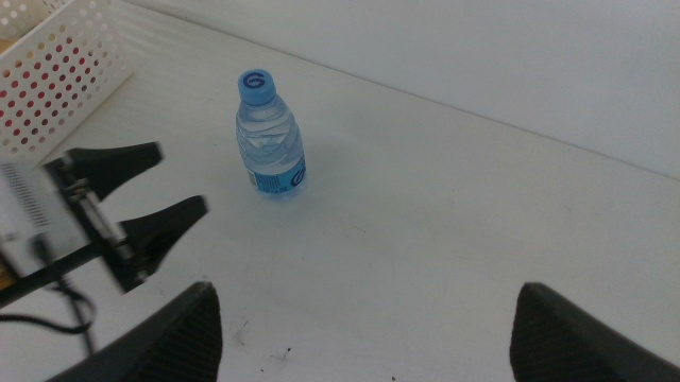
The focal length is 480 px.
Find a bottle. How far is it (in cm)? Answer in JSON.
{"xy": [270, 135], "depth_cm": 46.2}
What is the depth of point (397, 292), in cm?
49.7
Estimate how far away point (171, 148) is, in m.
0.60
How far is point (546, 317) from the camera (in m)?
0.10
